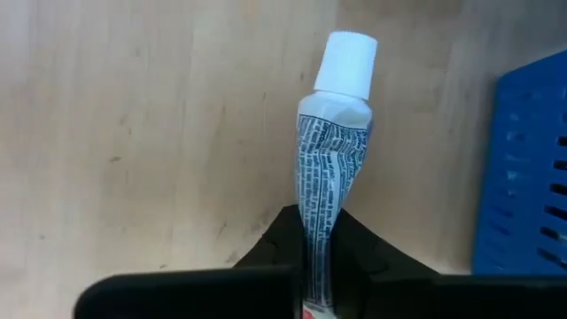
Input: Do you know how wide the cap is? Answer in a sentence.
Output: From the image, the width of the cap is estimated at 1.4 cm.
